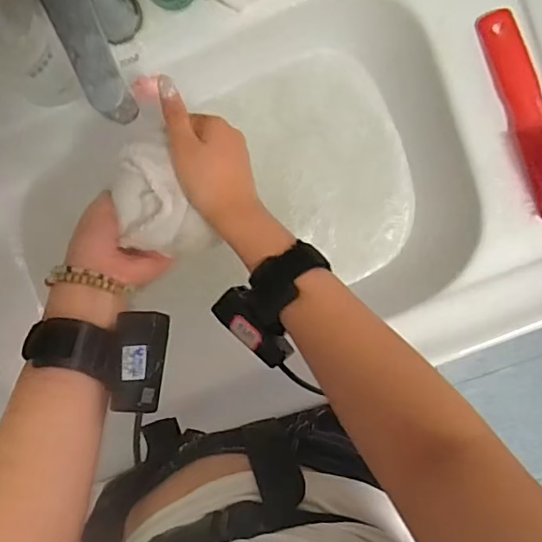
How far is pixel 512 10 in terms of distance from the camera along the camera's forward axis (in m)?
0.495

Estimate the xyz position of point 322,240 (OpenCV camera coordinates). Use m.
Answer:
(0.057, -0.033, 0.595)

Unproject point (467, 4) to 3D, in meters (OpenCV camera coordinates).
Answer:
(0.178, -0.240, 0.500)

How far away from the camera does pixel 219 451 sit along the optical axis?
0.398 meters

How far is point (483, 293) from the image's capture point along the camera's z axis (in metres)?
0.507

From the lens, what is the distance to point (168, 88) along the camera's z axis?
1.374 feet

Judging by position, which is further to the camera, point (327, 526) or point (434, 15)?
point (434, 15)

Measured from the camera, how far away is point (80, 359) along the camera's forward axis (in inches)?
14.50

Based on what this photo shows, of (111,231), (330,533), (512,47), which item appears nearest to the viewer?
(330,533)

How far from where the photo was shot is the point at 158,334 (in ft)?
1.221

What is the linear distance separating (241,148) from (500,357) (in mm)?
1085

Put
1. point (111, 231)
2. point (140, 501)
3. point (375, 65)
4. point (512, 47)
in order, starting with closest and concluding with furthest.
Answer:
point (140, 501)
point (111, 231)
point (512, 47)
point (375, 65)

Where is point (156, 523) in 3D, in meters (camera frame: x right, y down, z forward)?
(-0.079, 0.173, 0.354)

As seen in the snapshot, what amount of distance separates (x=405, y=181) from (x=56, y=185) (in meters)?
0.383

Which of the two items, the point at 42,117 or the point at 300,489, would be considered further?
the point at 42,117

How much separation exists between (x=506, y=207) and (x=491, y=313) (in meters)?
0.101

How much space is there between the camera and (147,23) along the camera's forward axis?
0.529 meters

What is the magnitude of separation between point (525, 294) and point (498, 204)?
3.49 inches

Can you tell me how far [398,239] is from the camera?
591mm

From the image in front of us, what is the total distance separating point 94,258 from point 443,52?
36.3cm

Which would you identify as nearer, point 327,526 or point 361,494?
point 327,526

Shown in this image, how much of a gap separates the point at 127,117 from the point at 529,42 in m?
0.369

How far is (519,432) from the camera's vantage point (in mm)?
1317
